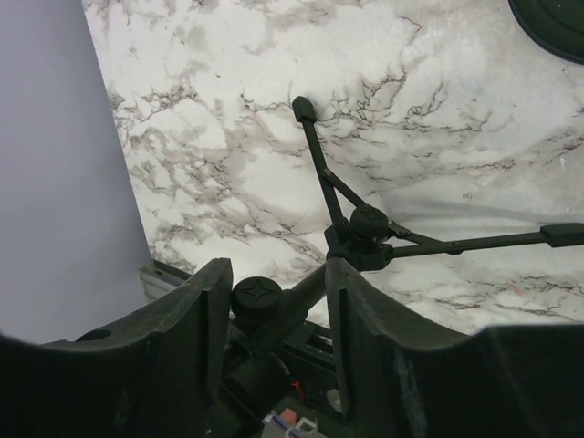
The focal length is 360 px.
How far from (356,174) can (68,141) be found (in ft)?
1.324

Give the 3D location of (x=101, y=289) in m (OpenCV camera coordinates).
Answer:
(-0.292, 0.104, 0.538)

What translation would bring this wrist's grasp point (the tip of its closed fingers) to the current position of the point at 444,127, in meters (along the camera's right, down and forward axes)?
(0.098, -0.077, 0.069)

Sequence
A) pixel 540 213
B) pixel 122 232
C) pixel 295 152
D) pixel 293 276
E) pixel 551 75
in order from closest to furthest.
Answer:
pixel 551 75
pixel 540 213
pixel 295 152
pixel 293 276
pixel 122 232

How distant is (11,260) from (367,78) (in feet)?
1.551

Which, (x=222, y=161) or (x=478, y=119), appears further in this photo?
(x=222, y=161)

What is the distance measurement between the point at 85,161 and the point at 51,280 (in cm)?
16.8

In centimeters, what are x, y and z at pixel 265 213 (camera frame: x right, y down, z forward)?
(-2.8, -0.8, 34.7)

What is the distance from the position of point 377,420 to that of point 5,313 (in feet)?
1.772

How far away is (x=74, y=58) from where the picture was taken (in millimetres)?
457

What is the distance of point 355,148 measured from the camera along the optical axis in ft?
0.859

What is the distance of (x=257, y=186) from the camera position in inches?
13.42

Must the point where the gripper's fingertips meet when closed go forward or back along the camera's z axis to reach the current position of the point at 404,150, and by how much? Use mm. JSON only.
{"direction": "forward", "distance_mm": 90}

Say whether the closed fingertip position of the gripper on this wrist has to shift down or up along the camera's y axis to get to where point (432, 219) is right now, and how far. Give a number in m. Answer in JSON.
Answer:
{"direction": "up", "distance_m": 0.021}

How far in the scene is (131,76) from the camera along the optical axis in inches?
16.05

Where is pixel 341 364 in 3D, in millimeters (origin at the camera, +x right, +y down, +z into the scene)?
(15, 46, 116)

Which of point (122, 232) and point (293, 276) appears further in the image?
point (122, 232)

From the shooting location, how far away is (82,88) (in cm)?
47.0

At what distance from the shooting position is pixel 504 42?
0.185m

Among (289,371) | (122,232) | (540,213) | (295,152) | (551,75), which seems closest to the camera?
(551,75)

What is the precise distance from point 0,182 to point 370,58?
44.4cm

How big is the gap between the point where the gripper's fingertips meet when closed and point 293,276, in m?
0.208

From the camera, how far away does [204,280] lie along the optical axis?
4.51 inches

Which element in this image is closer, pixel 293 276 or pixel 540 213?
pixel 540 213

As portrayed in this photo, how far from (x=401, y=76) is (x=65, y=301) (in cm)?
52.0

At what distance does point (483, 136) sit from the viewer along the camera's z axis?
20.7 centimetres

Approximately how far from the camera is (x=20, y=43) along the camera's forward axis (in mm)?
413
